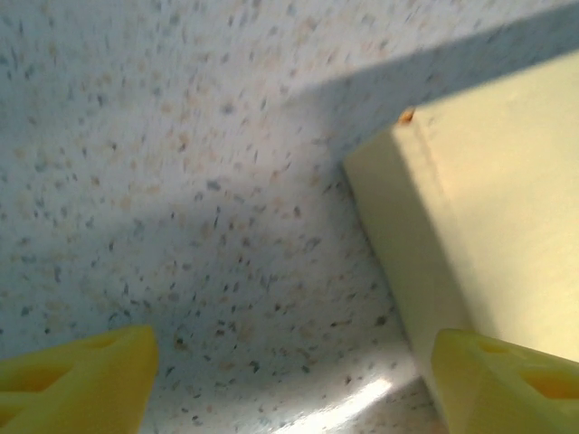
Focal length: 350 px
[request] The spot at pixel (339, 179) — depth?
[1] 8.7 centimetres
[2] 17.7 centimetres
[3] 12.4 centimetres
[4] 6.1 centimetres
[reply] 3
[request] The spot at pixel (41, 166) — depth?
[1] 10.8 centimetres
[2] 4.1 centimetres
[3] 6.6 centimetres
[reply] 1
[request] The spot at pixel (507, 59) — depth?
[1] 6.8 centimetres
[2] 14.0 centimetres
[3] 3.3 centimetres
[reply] 2
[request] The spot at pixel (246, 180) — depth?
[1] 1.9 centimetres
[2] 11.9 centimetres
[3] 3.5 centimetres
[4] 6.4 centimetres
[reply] 2
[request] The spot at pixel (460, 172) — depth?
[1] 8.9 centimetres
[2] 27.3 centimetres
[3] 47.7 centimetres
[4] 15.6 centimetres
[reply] 1
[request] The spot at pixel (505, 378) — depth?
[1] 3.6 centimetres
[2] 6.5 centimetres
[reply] 2
